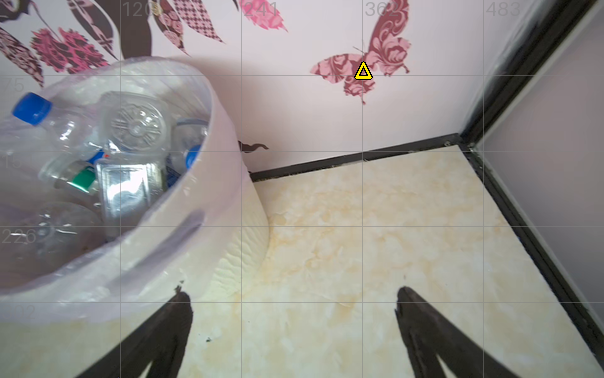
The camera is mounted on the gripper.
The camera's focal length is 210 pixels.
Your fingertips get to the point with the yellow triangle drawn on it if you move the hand 13.4 cm to the right, 8.0 cm up and 37.0 cm forward.
